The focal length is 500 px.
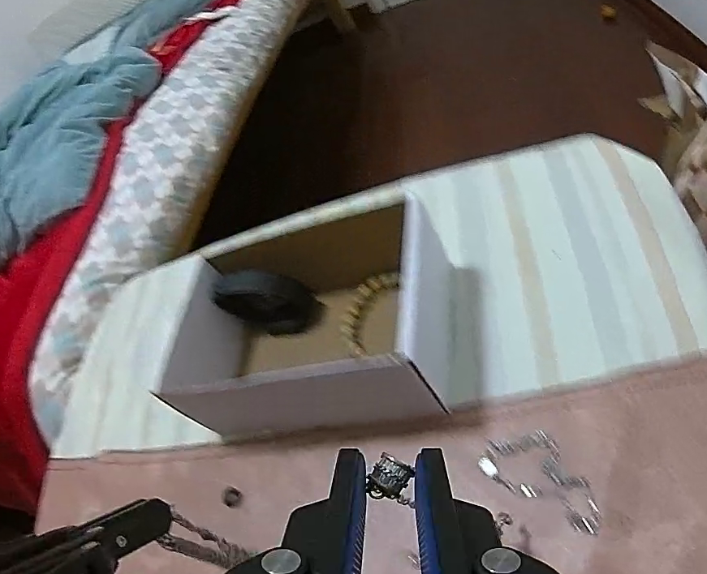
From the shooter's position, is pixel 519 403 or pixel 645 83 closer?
pixel 519 403

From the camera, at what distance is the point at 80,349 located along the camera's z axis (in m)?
0.526

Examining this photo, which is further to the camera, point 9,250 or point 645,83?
point 645,83

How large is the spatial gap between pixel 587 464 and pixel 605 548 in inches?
1.82

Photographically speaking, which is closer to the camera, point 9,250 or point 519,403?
point 519,403

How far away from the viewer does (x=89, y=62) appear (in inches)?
39.78

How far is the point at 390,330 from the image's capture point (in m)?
0.338

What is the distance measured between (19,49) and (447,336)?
2.914 meters

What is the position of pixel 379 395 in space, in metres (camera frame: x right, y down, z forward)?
(0.014, 0.059, 0.267)

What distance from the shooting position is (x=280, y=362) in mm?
367

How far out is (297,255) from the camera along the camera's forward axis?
0.362 m

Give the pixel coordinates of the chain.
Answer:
[206, 544]

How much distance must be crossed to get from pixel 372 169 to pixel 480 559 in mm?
1255

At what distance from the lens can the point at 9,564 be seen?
12.0 cm

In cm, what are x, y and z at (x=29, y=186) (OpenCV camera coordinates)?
(-56.3, -18.8, 72.7)

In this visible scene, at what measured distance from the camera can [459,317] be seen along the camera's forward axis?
32.1 centimetres

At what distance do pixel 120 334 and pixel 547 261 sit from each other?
1.419ft

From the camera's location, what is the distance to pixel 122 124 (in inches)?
33.46
